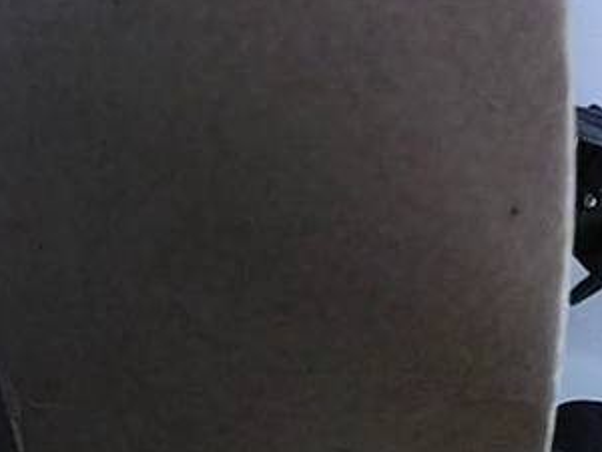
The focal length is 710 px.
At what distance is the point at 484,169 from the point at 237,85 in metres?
0.024

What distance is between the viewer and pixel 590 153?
303mm

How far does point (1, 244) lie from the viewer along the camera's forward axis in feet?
0.248

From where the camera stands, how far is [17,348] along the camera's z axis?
0.266 ft

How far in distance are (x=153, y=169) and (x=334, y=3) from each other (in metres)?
0.024

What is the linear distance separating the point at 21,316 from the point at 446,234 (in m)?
0.049

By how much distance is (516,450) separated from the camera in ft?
0.243

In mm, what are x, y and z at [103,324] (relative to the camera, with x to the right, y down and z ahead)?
(-22, 11, 77)

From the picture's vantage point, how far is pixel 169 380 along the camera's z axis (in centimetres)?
7.8

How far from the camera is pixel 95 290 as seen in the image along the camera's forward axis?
0.247 feet

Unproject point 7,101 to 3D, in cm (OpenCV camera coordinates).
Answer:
(-3.1, -1.3, 6.9)

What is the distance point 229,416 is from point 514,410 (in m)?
0.031

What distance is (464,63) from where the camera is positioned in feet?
0.197

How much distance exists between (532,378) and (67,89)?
0.056 meters

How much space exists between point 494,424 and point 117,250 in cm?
4.5

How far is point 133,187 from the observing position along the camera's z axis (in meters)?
0.070

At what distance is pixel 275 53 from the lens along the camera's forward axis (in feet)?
0.204

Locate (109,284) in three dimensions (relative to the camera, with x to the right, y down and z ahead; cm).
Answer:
(-2.1, 0.6, 7.5)
